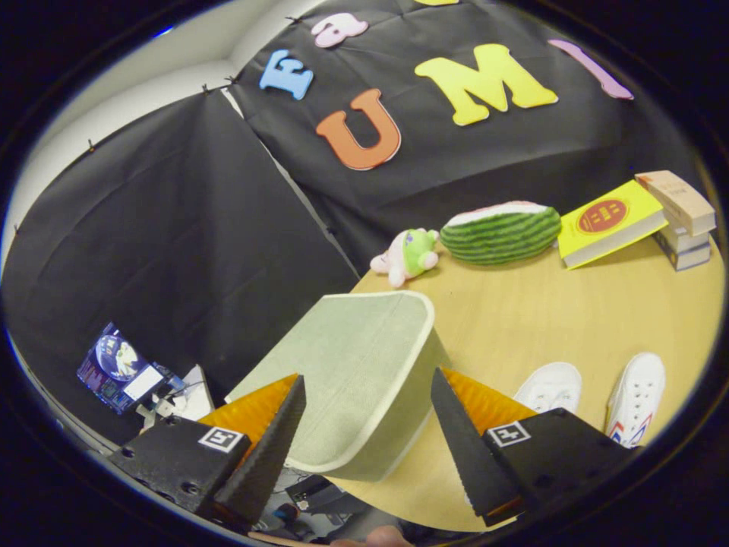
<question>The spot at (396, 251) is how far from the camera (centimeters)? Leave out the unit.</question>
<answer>68.1</answer>
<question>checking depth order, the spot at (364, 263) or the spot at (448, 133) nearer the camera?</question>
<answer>spot at (448, 133)</answer>
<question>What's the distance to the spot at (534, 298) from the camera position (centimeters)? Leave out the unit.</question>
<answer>38.0</answer>
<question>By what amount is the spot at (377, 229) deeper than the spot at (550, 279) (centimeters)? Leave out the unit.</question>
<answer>60.0</answer>
